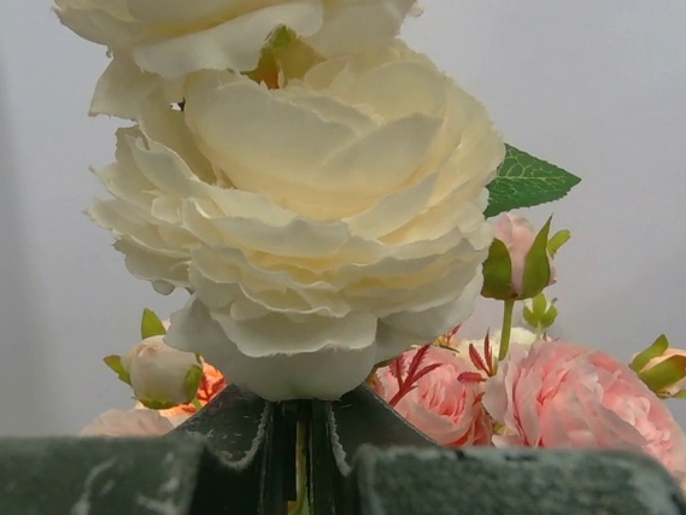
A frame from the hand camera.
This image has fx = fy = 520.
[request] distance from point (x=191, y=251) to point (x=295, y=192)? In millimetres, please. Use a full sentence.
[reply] Going straight from point (x=191, y=251) to point (x=295, y=192) covers 18 millimetres.
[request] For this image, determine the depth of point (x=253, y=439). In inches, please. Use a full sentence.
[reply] From the viewpoint of this photo, point (x=253, y=439) is 2.8 inches away.
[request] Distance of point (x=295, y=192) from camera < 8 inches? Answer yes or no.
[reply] Yes
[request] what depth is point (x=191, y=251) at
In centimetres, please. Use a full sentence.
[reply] The camera is separated from point (x=191, y=251) by 7.8 centimetres.
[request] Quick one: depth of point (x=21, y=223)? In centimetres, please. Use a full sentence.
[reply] Point (x=21, y=223) appears at a camera distance of 60.1 centimetres.
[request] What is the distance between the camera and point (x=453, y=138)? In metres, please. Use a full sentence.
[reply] Point (x=453, y=138) has a depth from the camera of 0.086 metres.
